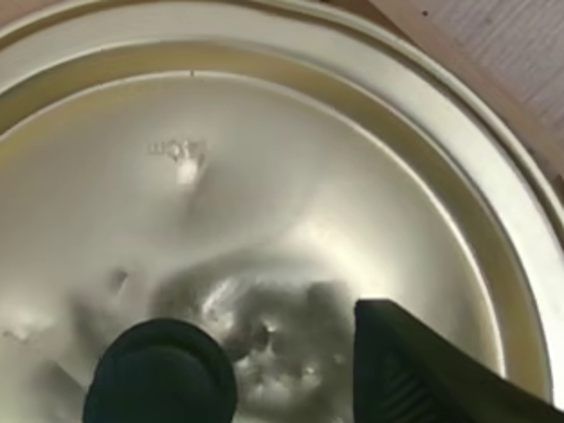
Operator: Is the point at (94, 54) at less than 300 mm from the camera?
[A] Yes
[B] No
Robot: A
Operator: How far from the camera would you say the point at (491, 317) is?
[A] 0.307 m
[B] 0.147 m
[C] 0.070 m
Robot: B
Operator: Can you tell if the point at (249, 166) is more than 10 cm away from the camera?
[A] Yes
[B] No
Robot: A
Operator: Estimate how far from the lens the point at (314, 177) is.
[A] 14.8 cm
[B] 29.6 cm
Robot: A
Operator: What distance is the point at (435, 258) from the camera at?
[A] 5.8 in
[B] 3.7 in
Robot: A
